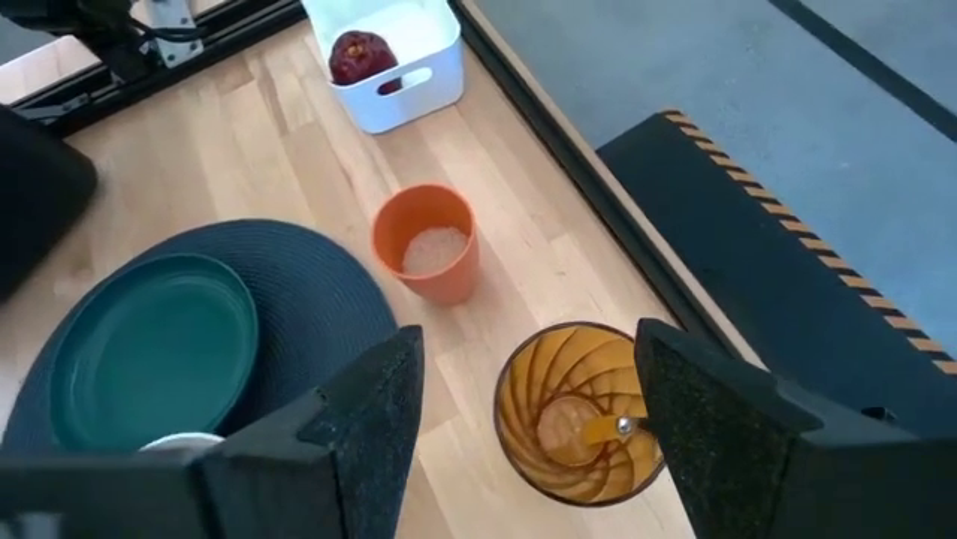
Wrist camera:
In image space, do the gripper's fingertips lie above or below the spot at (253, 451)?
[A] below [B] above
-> [B] above
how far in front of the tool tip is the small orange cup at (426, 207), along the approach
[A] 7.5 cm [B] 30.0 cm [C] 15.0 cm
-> [B] 30.0 cm
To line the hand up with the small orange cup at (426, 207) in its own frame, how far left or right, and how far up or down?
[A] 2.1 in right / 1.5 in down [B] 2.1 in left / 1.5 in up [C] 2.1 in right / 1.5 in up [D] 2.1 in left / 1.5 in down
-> [D] 2.1 in left / 1.5 in down
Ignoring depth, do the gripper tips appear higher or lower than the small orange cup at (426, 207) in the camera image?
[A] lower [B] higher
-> [A] lower
